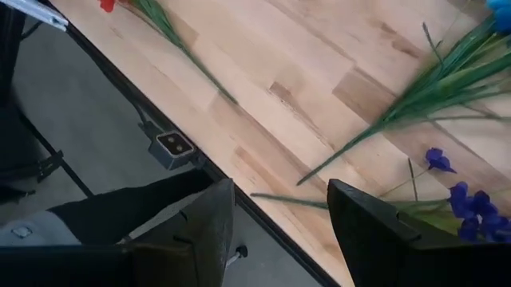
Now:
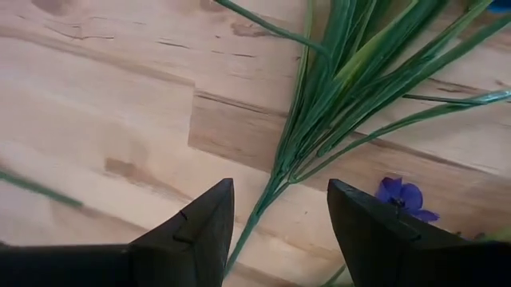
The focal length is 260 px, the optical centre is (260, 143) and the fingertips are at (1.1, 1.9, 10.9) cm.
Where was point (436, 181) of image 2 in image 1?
[461, 160]
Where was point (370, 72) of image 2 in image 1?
[458, 85]
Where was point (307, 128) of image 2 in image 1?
[405, 105]
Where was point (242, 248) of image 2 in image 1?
[325, 166]
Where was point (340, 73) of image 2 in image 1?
[442, 80]
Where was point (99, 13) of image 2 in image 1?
[325, 8]
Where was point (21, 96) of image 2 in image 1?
[248, 30]
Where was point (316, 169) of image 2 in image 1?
[395, 129]
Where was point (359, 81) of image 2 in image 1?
[449, 88]
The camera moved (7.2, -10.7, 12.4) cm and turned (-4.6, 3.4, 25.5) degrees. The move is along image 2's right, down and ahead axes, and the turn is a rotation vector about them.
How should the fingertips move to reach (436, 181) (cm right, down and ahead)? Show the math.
Same point in image 1: (461, 160)
Lens distortion: small
With the camera's turn undone = (461, 160) rotated by (4.6, -3.4, -25.5) degrees = (424, 57)
Shift in y = 57 − 181 = -124 px
Pixels from centre = 57 − 143 = -86 px
Depth = (focal length × move down − pixels from centre × move ahead) / shift = (260 × (-10.7) − (-86) × 12.4) / (-124) = (-2782 − (-1066.4)) / (-124) = -1715.6 / (-124) = 13.8 cm
Right of the camera = (x − centre x) × depth / focal length = (436 − 260) × 13.8 / 260 = 9.3 cm
Down from the camera = (y − centre y) × depth / focal length = (181 − 143) × 13.8 / 260 = 2.0 cm
Offset = (right, down, depth) − fingertips = (9.3, 2.0, 13.8) − (1.1, 1.9, 10.9) = (8.2, 0.1, 2.9) cm
Is that point where the fingertips would close? no
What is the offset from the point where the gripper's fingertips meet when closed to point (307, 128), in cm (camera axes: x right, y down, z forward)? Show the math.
Same point in image 1: (405, 105)
Lens distortion: small
With the camera's turn undone = (405, 105) rotated by (4.6, -3.4, -25.5) degrees = (355, 30)
Shift in y = 30 − 128 = -98 px
Pixels from centre = 30 − 143 = -113 px
Depth = (focal length × move down − pixels from centre × move ahead) / shift = (260 × (-10.7) − (-113) × 12.4) / (-98) = (-2782 − (-1401.2)) / (-98) = -1380.8 / (-98) = 14.1 cm
Right of the camera = (x − centre x) × depth / focal length = (307 − 260) × 14.1 / 260 = 2.5 cm
Down from the camera = (y − centre y) × depth / focal length = (128 − 143) × 14.1 / 260 = -0.8 cm
Offset = (right, down, depth) − fingertips = (2.5, -0.8, 14.1) − (1.1, 1.9, 10.9) = (1.4, -2.7, 3.2) cm
Is that point where the fingertips would close? no
